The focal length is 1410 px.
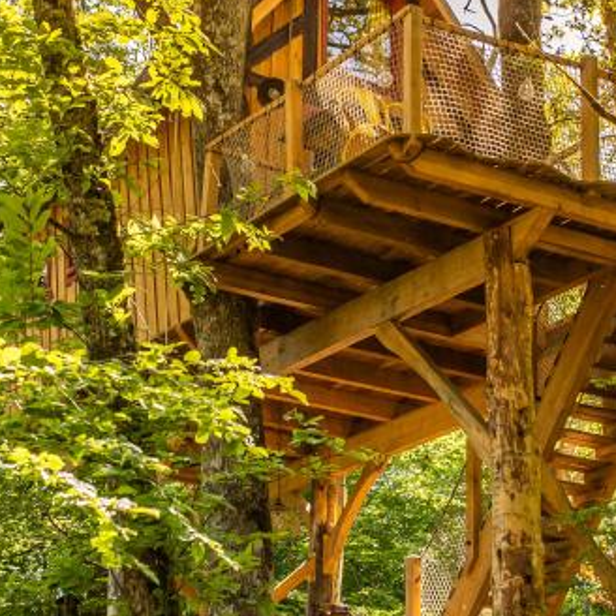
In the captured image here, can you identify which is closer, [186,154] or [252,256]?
[252,256]

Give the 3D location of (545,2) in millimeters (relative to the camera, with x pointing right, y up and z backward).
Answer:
(2779, 3574, -16405)

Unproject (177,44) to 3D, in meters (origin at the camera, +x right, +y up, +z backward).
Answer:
(-0.67, 1.36, -7.39)

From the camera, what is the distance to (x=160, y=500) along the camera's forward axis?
17.7ft

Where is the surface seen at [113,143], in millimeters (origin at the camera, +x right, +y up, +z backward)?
(-955, 811, -7078)

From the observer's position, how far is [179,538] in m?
5.31

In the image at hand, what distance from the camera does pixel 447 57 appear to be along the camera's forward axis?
32.1 ft

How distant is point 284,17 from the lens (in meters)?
14.3

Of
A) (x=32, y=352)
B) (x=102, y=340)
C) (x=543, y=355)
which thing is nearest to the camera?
(x=32, y=352)

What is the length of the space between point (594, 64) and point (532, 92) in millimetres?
488

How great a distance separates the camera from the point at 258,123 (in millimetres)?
10803

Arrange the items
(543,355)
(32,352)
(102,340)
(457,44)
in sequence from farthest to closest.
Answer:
(543,355)
(457,44)
(102,340)
(32,352)

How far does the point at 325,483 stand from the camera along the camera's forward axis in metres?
15.6

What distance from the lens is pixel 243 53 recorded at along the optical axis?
1147 centimetres

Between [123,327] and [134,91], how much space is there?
254 cm

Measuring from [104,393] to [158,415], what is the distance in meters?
0.27

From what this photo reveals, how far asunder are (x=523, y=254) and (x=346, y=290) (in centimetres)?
223

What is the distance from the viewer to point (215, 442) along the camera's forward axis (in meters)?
10.0

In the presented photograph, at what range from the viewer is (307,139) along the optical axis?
10.4 metres

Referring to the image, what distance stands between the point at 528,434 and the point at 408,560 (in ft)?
8.73

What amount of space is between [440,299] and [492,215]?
0.95m

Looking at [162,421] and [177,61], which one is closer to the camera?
[162,421]

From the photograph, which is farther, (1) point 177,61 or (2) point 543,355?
(2) point 543,355
